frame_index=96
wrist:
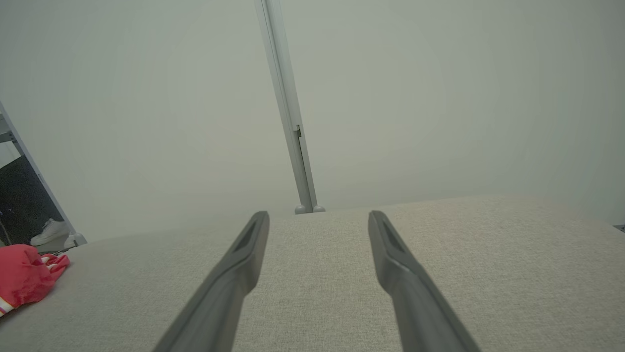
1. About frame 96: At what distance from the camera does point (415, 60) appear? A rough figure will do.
about 62 cm
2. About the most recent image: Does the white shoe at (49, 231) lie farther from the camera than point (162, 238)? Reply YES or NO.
YES
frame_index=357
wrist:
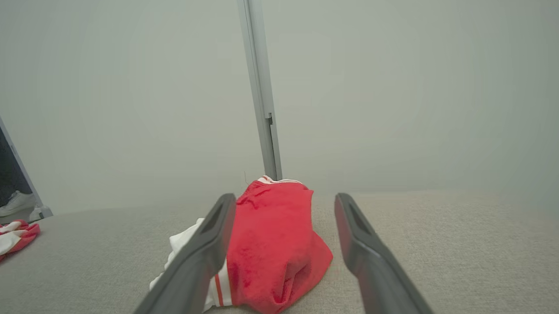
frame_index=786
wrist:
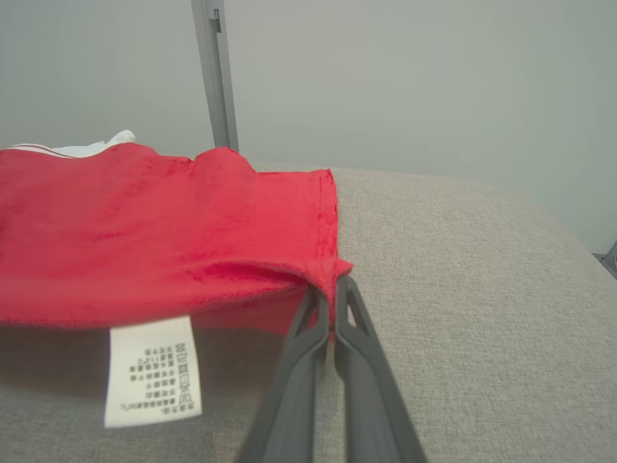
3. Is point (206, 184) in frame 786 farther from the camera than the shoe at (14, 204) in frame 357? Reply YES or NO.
NO
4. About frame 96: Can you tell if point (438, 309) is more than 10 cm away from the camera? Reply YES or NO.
NO
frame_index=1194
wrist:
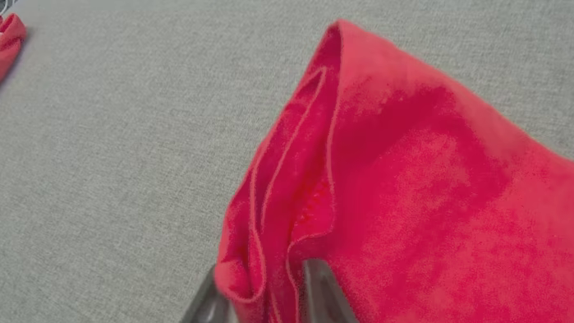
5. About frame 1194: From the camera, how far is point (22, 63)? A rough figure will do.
about 37 cm
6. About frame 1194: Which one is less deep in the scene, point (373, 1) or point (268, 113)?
point (268, 113)
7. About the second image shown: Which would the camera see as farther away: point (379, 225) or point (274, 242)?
point (379, 225)
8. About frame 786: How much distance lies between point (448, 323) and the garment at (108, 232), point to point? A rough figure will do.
about 25 cm
